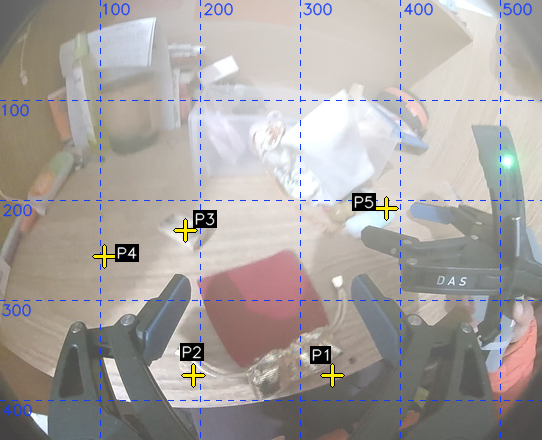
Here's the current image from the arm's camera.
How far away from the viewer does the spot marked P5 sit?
8.4 in

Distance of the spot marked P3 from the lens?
6.3 in

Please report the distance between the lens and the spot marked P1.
4.2 in

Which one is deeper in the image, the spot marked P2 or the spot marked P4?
the spot marked P4

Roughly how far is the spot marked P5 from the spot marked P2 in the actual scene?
9.6 in

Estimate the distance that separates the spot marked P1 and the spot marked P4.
8.1 in

